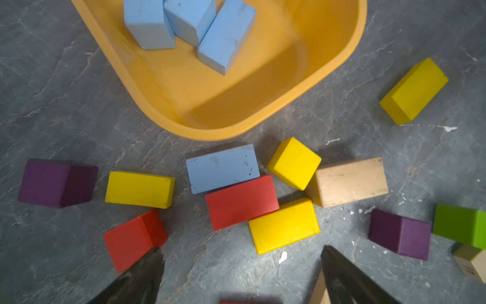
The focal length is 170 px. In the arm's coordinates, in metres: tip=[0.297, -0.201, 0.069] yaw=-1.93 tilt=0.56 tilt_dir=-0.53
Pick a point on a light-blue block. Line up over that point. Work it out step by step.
Light-blue block: pixel (225, 168)
Going straight down, the gripper lands at: (235, 221)
Gap right in the picture: about -0.009 m
Gap up in the picture: about 0.042 m
Picture right, in the arm's axes = (cos(yaw), sin(yaw)) = (cos(-1.93), sin(-1.93)) = (-0.352, -0.936)
Picture up, in the arm's axes = (-sin(yaw), cos(yaw)) = (0.936, -0.352)
Move = gap right * picture right + gap up * picture up = -0.009 * (-0.352, -0.936) + 0.042 * (0.936, -0.352) = (0.042, -0.006) m
Goal = tip + move = (0.297, -0.201) + (0.042, -0.006) = (0.339, -0.207) m
Distance to move = sqrt(0.042^2 + (-0.006)^2) = 0.042 m
Lined up before the move (within 0.02 m)? 0.042 >= 0.02, so no
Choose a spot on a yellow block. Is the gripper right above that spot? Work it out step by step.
Yellow block: pixel (286, 226)
Going straight down, the gripper lands at: (235, 221)
Gap right in the picture: about 0.044 m
Gap up in the picture: about -0.005 m
Picture right, in the arm's axes = (cos(yaw), sin(yaw)) = (cos(-1.93), sin(-1.93)) = (-0.352, -0.936)
Picture up, in the arm's axes = (-sin(yaw), cos(yaw)) = (0.936, -0.352)
Move = gap right * picture right + gap up * picture up = 0.044 * (-0.352, -0.936) + (-0.005) * (0.936, -0.352) = (-0.020, -0.039) m
Goal = tip + move = (0.297, -0.201) + (-0.020, -0.039) = (0.277, -0.240) m
Distance to move = sqrt((-0.020)^2 + (-0.039)^2) = 0.044 m
Lined up (within 0.02 m)? 0.044 >= 0.02, so no
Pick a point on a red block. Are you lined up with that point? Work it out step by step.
Red block: pixel (137, 235)
Going straight down, the gripper lands at: (235, 221)
Gap right in the picture: about -0.074 m
Gap up in the picture: about -0.003 m
Picture right, in the arm's axes = (cos(yaw), sin(yaw)) = (cos(-1.93), sin(-1.93)) = (-0.352, -0.936)
Picture up, in the arm's axes = (-sin(yaw), cos(yaw)) = (0.936, -0.352)
Move = gap right * picture right + gap up * picture up = -0.074 * (-0.352, -0.936) + (-0.003) * (0.936, -0.352) = (0.023, 0.070) m
Goal = tip + move = (0.297, -0.201) + (0.023, 0.070) = (0.320, -0.131) m
Distance to move = sqrt(0.023^2 + 0.070^2) = 0.074 m
Lined up (within 0.02 m)? 0.074 >= 0.02, so no
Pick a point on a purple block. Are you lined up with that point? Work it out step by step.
Purple block: pixel (58, 183)
Going straight down, the gripper lands at: (235, 221)
Gap right in the picture: about -0.129 m
Gap up in the picture: about 0.034 m
Picture right, in the arm's axes = (cos(yaw), sin(yaw)) = (cos(-1.93), sin(-1.93)) = (-0.352, -0.936)
Picture up, in the arm's axes = (-sin(yaw), cos(yaw)) = (0.936, -0.352)
Move = gap right * picture right + gap up * picture up = -0.129 * (-0.352, -0.936) + 0.034 * (0.936, -0.352) = (0.077, 0.109) m
Goal = tip + move = (0.297, -0.201) + (0.077, 0.109) = (0.374, -0.092) m
Distance to move = sqrt(0.077^2 + 0.109^2) = 0.133 m
Lined up (within 0.02 m)? 0.133 >= 0.02, so no
